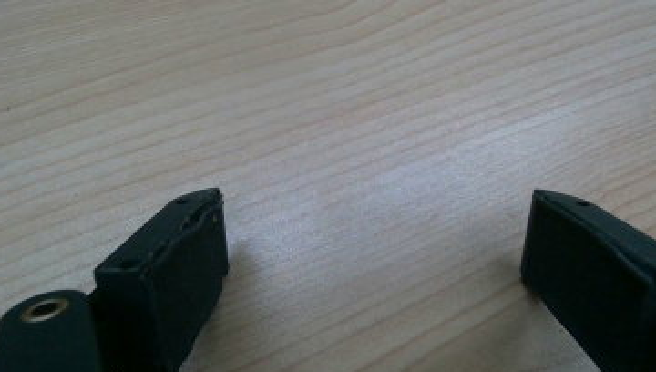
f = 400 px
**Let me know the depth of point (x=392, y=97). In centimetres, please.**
It's about 13.0 centimetres away.

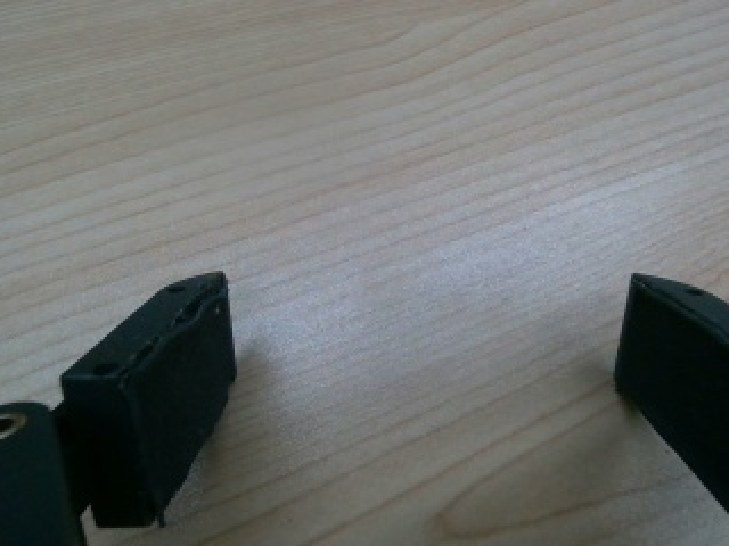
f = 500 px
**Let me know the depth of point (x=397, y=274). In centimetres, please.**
It's about 11.2 centimetres away.

